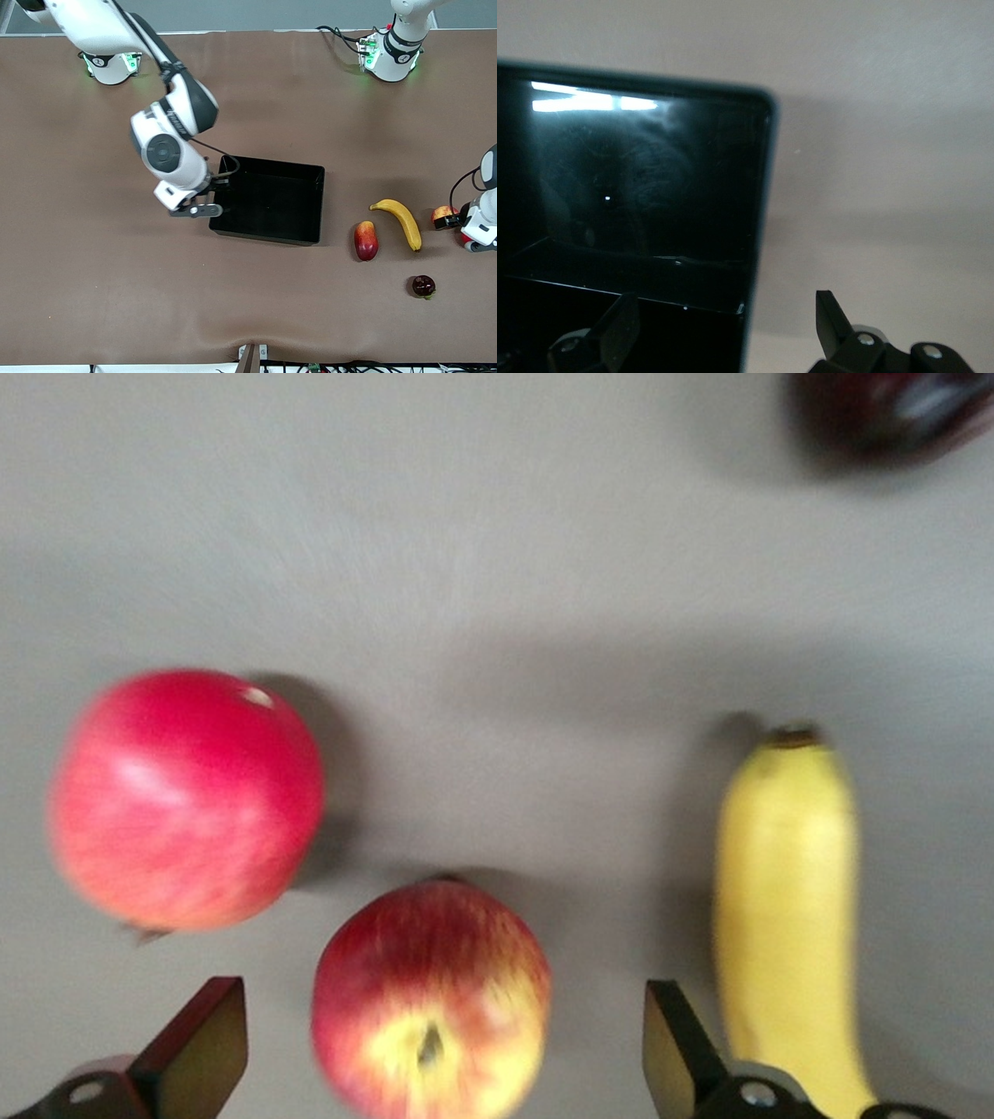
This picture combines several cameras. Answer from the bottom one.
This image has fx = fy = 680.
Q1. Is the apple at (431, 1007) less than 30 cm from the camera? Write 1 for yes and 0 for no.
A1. 1

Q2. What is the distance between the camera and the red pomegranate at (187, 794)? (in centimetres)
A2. 17.3 cm

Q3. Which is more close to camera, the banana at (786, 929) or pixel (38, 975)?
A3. the banana at (786, 929)

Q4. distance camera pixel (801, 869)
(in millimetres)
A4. 194 mm

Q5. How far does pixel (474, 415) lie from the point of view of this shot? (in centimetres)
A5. 21.3 cm

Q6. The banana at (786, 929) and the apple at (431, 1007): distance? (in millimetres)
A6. 105 mm

